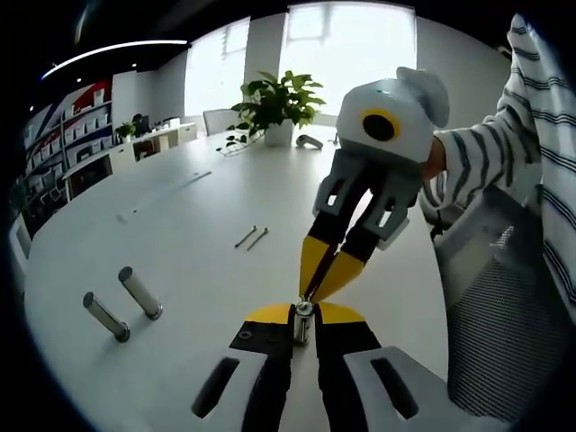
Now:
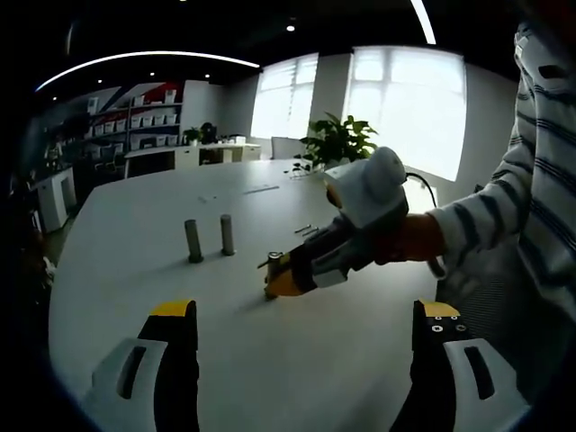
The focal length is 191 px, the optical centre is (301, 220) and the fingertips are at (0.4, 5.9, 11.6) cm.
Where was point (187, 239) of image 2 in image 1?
[96, 317]
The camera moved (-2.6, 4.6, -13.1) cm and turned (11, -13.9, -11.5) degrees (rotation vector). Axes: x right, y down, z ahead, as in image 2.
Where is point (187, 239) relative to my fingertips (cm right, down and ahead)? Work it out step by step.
Same point in image 1: (96, 317)
Lens distortion: too large to triangulate
Depth by eye ≈ 24.2 cm
Right of the camera ≈ -16.6 cm
Down from the camera ≈ 2.8 cm
From the fingertips = (right, down, depth) - fingertips = (-16.6, 2.8, 24.2) - (0.4, 5.9, 11.6) = (-17.0, -3.1, 12.6) cm
If I closed now, would that point be between the fingertips? no
